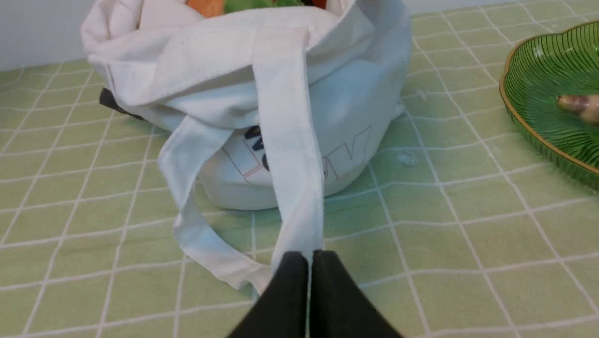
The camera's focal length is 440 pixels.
<question>In the actual world, the spot at pixel (28, 89) is how far from the bag seen at (355, 107)?
(A) 432 mm
(B) 918 mm</question>
<answer>A</answer>
<question>How far is the spot at pixel (415, 245) from where the picture was taken?
(A) 291 mm
(B) 142 mm
(C) 203 mm</question>
<answer>A</answer>
<question>Depth reading at the spot at pixel (333, 42)?
(A) 97 mm
(B) 209 mm</question>
<answer>B</answer>
<question>What's the distance from my viewpoint to the bag seen at (355, 107)?
(A) 248 mm
(B) 527 mm
(C) 1117 mm</question>
<answer>A</answer>
<question>Which is closer to where the photo was taken from, the spot at pixel (175, 78) or the spot at pixel (297, 281)?
(A) the spot at pixel (175, 78)
(B) the spot at pixel (297, 281)</question>
<answer>B</answer>
<question>Estimate depth: the spot at pixel (425, 229).
(A) 300 mm
(B) 576 mm</question>
<answer>A</answer>
<question>Looking at this photo, what's the depth of the spot at pixel (28, 89)?
(A) 142 mm
(B) 331 mm
(C) 506 mm
(D) 217 mm</question>
<answer>C</answer>
